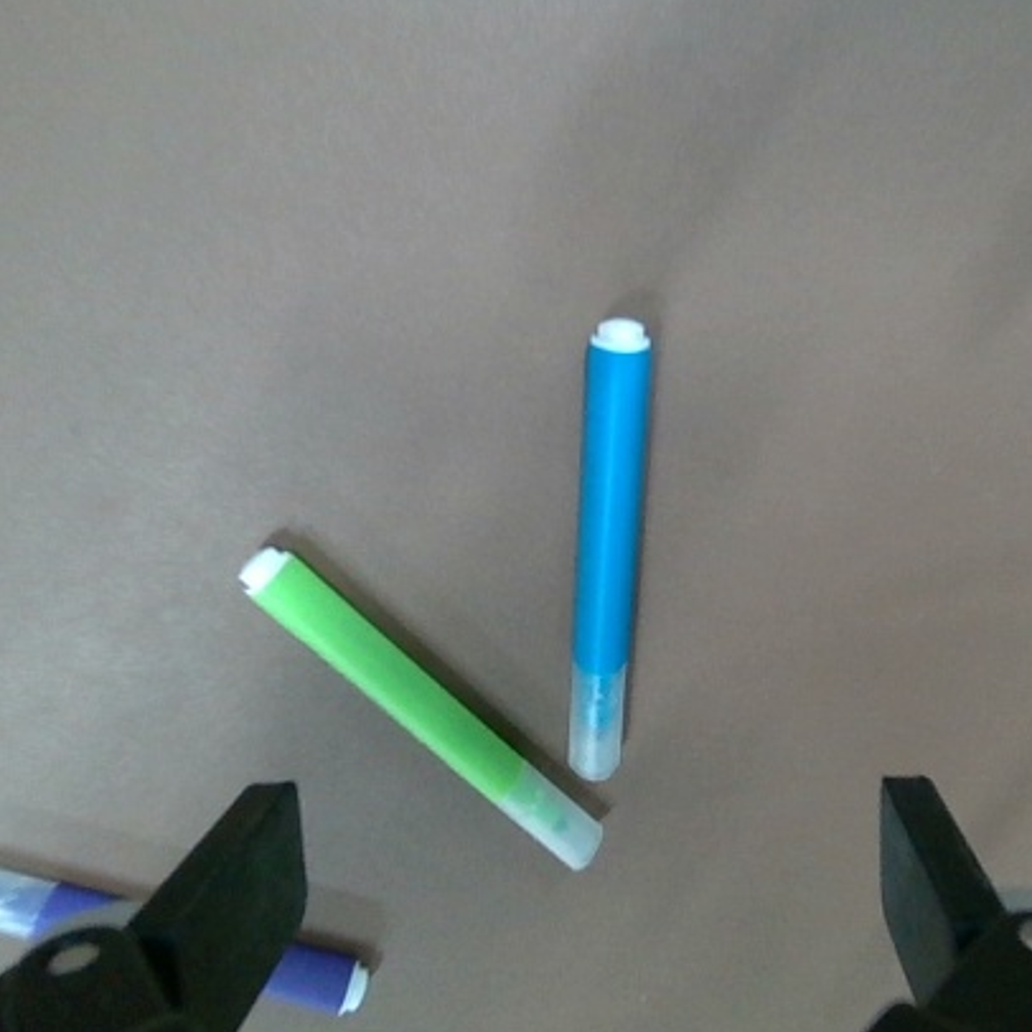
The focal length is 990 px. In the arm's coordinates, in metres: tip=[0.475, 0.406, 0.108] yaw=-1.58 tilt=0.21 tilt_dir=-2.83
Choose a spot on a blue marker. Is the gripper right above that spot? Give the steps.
Blue marker: pixel (606, 550)
Where the gripper would land: (585, 539)
Gap right in the image ≈ 0.006 m
Gap up in the image ≈ -0.004 m
Image right, in the arm's axes = (cos(yaw), sin(yaw)) = (cos(-1.58), sin(-1.58)) = (-0.009, -1.000)
Image up, in the arm's axes = (-sin(yaw), cos(yaw)) = (1.000, -0.009)
Move = gap right × image right + gap up × image up = 0.006 × (-0.009, -1.000) + (-0.004) × (1.000, -0.009) = (-0.004, -0.006) m
Target = tip + move = (0.475, 0.406) + (-0.004, -0.006) = (0.471, 0.400) m
Length of the move = √((-0.004)² + (-0.006)²) = 0.007 m
Lined up (within 0.02 m)? 0.007 < 0.02, so yes
